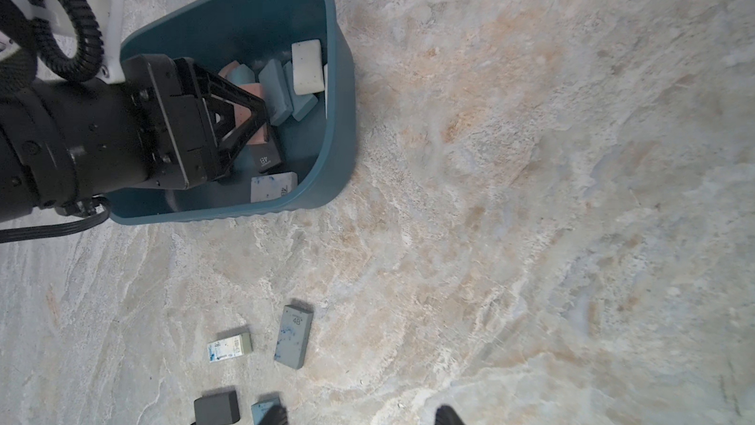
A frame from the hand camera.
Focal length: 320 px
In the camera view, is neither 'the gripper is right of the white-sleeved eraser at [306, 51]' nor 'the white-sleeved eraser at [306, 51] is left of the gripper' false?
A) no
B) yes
B
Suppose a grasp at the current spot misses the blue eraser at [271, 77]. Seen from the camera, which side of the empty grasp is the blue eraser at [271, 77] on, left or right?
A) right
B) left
B
